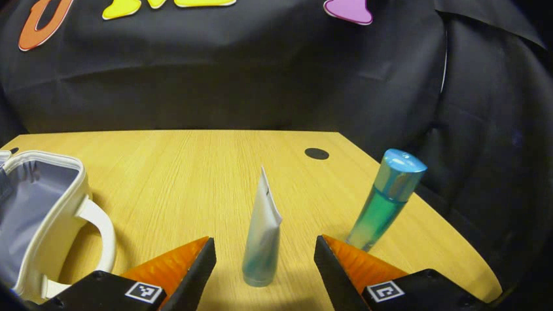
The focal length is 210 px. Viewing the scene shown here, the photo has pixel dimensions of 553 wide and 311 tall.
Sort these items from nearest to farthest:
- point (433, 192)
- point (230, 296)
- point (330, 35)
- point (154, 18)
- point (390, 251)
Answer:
point (230, 296) < point (390, 251) < point (154, 18) < point (330, 35) < point (433, 192)

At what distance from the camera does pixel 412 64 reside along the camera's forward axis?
0.510 metres

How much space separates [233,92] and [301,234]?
380mm

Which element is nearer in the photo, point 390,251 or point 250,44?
point 390,251

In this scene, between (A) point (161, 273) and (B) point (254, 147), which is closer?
(A) point (161, 273)

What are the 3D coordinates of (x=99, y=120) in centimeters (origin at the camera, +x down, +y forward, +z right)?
(-10.2, 38.9, -45.9)

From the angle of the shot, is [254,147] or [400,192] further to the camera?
[254,147]

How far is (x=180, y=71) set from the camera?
39.5cm

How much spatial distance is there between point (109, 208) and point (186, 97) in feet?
1.079

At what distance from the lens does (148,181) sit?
0.276 meters

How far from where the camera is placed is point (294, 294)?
151 mm

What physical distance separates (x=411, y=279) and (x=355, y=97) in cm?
57.0

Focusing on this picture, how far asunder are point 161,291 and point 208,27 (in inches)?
19.56

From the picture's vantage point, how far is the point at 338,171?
0.390m

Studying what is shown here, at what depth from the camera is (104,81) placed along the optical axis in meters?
0.343

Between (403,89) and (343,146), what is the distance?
1.043 feet

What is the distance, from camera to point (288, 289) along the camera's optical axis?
156 millimetres

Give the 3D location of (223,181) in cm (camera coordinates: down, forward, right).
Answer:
(4.5, 31.2, -8.2)

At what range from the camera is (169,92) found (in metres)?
0.415

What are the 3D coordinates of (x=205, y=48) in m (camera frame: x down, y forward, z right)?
(-0.267, 0.383, -0.154)

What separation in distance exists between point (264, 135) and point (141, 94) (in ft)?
1.076

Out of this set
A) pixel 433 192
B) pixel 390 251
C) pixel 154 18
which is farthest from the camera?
pixel 433 192

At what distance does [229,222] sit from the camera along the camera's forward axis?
0.766 ft
